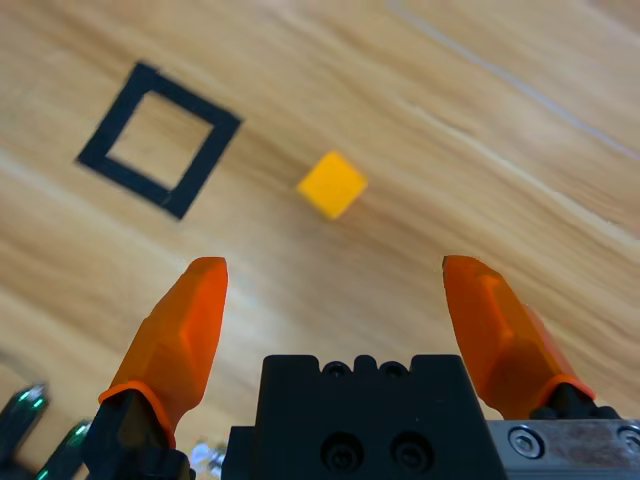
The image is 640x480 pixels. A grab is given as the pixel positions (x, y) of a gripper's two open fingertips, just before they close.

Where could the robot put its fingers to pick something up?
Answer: [[302, 167], [355, 216]]

